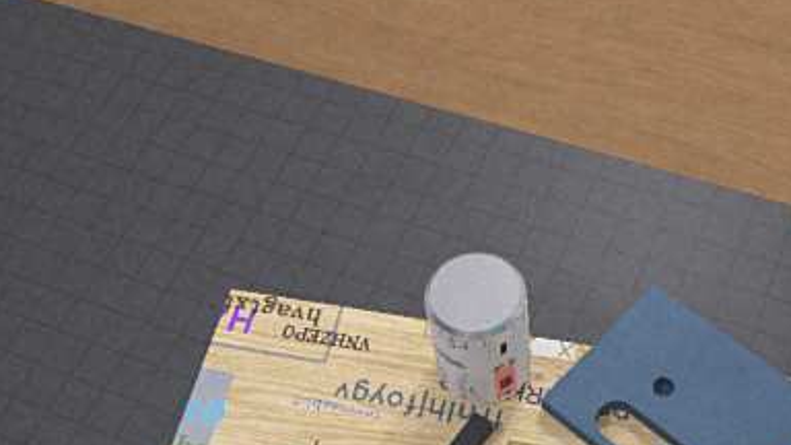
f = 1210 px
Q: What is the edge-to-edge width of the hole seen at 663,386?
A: 1.7 cm.
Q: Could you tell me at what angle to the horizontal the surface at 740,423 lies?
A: 0 degrees.
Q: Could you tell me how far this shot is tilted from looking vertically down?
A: 36 degrees.
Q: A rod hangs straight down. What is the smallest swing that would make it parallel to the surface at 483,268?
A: 90 degrees.
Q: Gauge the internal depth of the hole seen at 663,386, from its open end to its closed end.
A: 1.1 cm.
